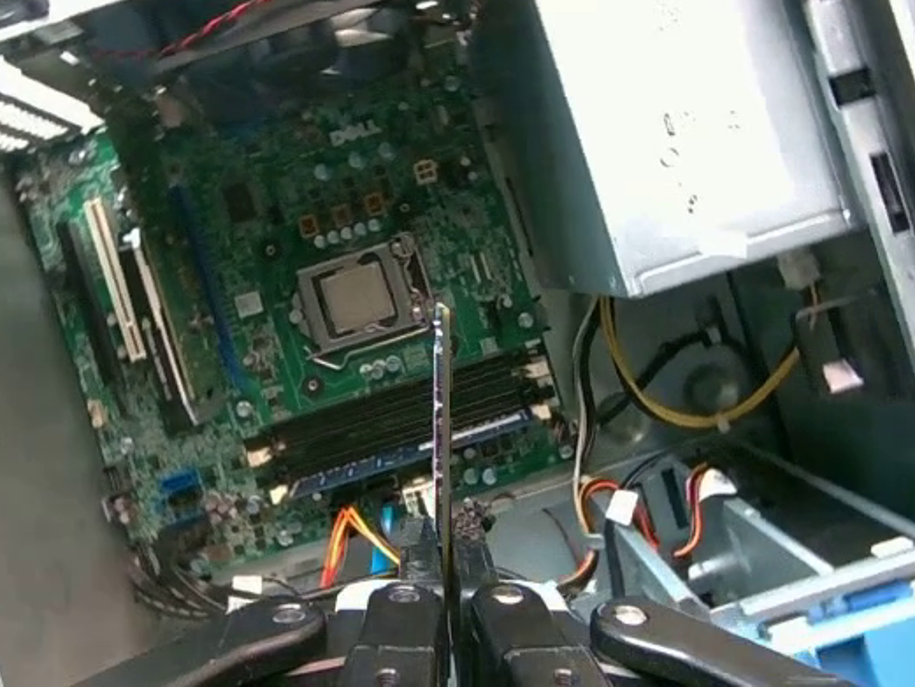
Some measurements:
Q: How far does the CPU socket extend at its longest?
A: 7.0 cm
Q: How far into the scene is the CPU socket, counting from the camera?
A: 36.6 cm
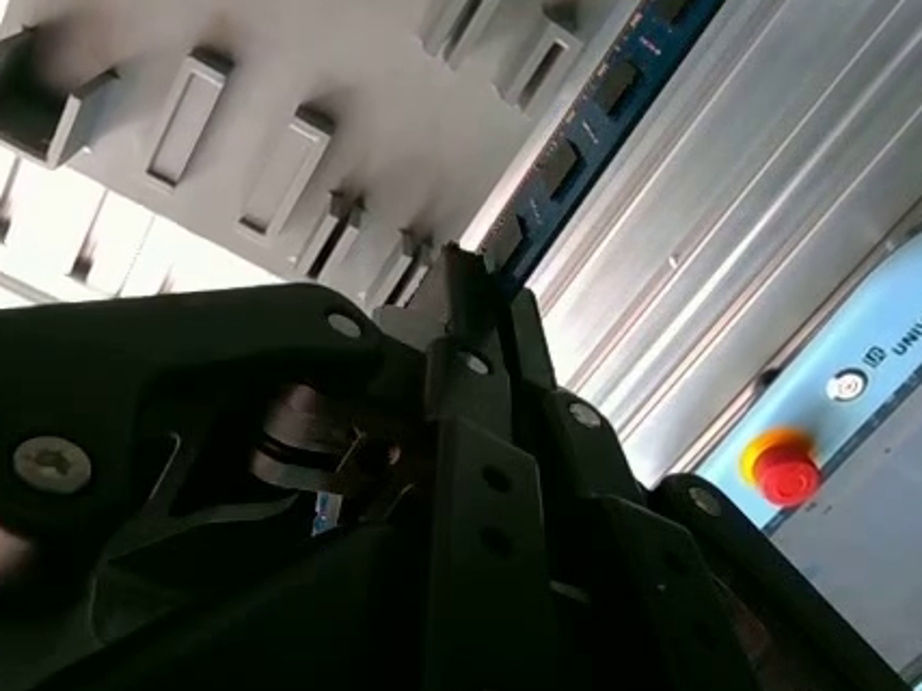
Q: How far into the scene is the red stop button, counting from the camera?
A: 39.9 cm
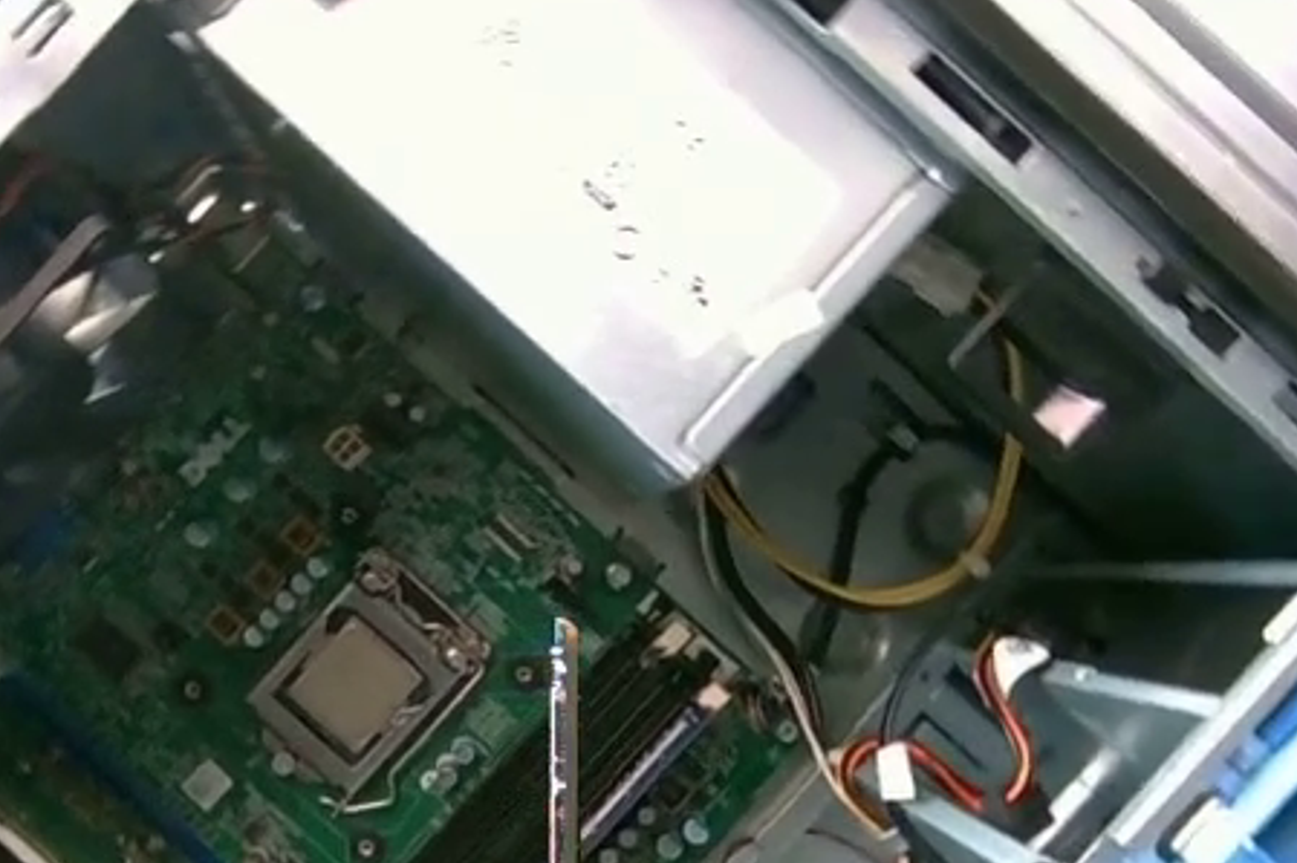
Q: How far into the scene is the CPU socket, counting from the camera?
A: 36.0 cm
